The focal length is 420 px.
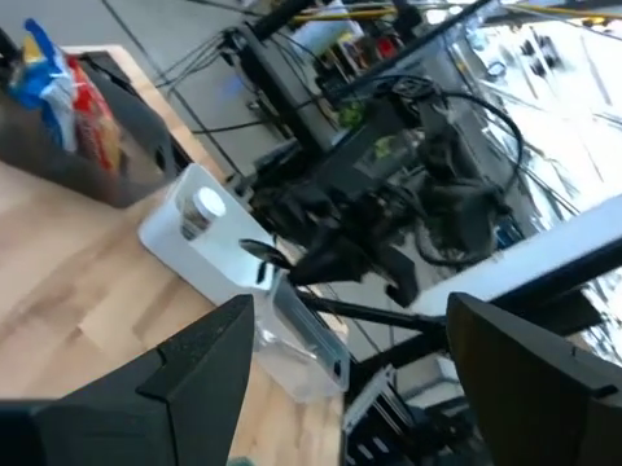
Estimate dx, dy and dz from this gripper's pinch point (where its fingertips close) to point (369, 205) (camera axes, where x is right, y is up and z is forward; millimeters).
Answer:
(52, 50, 340)

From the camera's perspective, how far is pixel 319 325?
76.2cm

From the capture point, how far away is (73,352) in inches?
16.01

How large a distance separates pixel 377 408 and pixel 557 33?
15.308ft

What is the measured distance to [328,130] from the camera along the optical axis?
120.3 cm

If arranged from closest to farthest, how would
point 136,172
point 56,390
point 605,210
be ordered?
point 56,390 < point 136,172 < point 605,210

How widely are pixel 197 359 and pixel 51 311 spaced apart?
0.42m

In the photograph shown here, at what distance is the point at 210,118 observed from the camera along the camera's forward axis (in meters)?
3.01

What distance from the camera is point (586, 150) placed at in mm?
4341

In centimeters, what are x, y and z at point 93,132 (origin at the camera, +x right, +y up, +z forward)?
(-24.9, 11.5, 48.1)

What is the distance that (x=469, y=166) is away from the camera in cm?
48.6

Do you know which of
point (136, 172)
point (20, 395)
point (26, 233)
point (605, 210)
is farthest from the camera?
point (605, 210)

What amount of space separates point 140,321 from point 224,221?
0.833 feet

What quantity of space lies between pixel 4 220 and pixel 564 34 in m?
5.06

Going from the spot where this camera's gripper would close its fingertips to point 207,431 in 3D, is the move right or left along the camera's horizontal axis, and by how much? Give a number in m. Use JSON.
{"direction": "left", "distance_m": 0.029}

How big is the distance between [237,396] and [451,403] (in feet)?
6.72

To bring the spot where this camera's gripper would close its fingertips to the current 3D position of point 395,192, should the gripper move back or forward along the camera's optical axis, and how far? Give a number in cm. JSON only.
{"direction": "forward", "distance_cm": 35.7}

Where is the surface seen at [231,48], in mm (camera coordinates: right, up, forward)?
(-215, 498, 1134)

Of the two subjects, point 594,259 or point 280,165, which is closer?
point 594,259

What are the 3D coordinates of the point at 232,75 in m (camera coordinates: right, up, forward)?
(-0.701, 1.408, 3.765)

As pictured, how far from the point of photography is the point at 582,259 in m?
0.68

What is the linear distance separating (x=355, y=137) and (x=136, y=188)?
13.86 inches

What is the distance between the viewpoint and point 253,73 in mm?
1094

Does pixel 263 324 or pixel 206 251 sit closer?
pixel 263 324

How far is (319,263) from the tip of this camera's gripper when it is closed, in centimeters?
35.0

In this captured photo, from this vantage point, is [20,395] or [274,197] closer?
[20,395]

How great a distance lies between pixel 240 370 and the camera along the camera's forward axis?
91 mm
